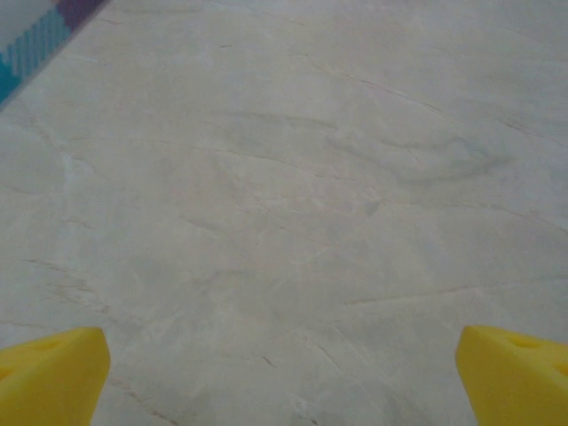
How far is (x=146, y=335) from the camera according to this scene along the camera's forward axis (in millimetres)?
148

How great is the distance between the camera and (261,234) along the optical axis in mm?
172

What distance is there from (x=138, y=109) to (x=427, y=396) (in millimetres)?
227

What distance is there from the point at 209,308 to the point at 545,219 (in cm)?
16.5

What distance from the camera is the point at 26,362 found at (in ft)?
0.234

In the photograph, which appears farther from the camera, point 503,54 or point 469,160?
point 503,54

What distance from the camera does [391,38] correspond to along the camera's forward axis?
25.9 centimetres

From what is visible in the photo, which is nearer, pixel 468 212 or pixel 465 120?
pixel 468 212

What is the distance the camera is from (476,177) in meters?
0.183

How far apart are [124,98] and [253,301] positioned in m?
0.175

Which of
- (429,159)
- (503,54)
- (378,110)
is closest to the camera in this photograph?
(429,159)

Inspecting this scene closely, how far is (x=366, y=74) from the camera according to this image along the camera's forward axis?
0.238 m

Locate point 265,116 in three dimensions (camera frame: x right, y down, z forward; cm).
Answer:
(-0.8, -6.1, 21.9)

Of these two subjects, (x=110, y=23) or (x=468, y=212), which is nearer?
(x=468, y=212)

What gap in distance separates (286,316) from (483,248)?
96 millimetres

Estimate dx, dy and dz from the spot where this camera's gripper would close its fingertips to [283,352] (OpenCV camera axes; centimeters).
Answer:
(0.1, 2.1, 4.8)

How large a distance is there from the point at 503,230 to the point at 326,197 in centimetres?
8.6

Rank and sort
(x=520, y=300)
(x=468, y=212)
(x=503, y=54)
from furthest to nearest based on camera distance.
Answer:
(x=503, y=54) → (x=468, y=212) → (x=520, y=300)

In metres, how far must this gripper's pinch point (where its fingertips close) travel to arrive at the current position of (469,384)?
0.049

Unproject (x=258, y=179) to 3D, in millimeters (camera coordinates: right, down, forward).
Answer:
(-11, -19, 191)

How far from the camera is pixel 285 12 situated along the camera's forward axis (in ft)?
0.951

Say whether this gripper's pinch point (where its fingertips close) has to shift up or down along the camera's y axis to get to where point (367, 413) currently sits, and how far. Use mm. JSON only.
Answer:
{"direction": "down", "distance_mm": 38}

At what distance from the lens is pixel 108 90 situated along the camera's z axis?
0.806 ft

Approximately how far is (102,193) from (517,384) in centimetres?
19.7

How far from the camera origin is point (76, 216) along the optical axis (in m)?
0.185

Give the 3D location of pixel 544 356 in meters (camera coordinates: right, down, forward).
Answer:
(0.055, 0.029, 0.071)

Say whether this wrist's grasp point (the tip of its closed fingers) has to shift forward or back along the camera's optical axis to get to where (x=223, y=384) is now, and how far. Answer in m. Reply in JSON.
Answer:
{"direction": "forward", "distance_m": 0.042}
